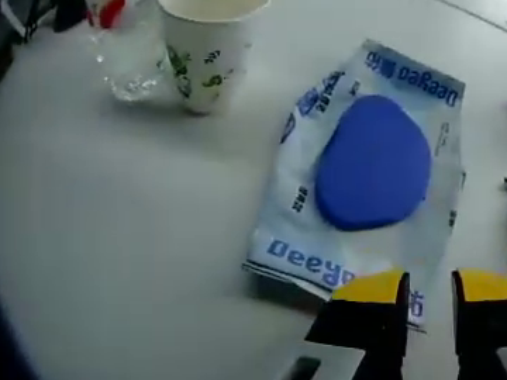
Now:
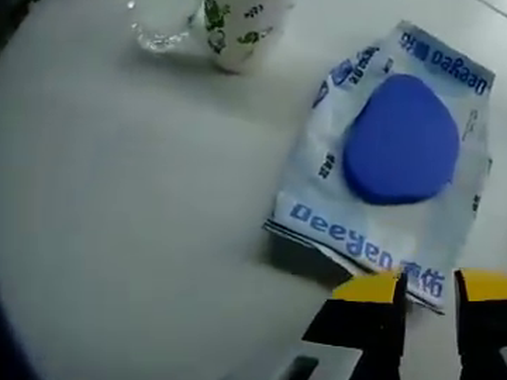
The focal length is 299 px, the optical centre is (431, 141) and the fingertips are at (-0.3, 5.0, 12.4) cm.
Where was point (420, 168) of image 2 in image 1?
[393, 189]
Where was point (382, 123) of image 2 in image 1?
[351, 148]
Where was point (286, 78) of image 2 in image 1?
[255, 112]
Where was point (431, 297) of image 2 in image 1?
[413, 317]
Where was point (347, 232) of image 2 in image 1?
[323, 264]
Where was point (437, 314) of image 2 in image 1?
[420, 332]
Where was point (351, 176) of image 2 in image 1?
[324, 207]
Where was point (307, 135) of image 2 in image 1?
[278, 171]
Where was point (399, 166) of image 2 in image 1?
[371, 191]
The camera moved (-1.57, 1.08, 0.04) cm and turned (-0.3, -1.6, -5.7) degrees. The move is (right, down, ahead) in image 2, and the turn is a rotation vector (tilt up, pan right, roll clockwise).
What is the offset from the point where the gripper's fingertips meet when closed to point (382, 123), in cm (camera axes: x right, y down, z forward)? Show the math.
In image 1: (351, 148)
Lens distortion: too large to triangulate
Estimated depth ~ 19.1 cm
Right of the camera = (x - centre x) * depth / focal length = (382 - 431) * 19.1 / 299 = -3.1 cm
Down from the camera = (y - centre y) * depth / focal length = (123 - 141) * 19.1 / 299 = -1.1 cm
Offset = (right, down, depth) - fingertips = (-3.1, -1.1, 19.1) - (-0.3, 5.0, 12.4) = (-2.8, -6.1, 6.7) cm
Between the fingers? no
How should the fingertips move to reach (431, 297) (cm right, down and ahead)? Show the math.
In image 1: (413, 317)
Lens distortion: too large to triangulate
Estimated depth ~ 13.7 cm
Right of the camera ~ 0.0 cm
Down from the camera ~ 7.9 cm
Offset = (right, down, depth) - fingertips = (0.0, 7.9, 13.7) - (-0.3, 5.0, 12.4) = (0.3, 2.9, 1.3) cm
Between the fingers? no
